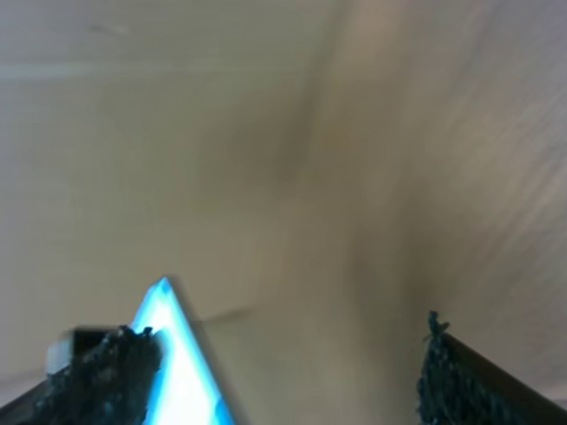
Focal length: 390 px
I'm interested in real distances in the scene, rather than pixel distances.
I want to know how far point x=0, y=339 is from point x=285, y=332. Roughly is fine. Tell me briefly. roughly 49 cm
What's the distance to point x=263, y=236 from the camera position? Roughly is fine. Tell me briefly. Close to 71 cm.
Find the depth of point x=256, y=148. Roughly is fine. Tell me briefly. 52 cm or so.
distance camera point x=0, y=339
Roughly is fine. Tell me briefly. Roughly 64 cm.
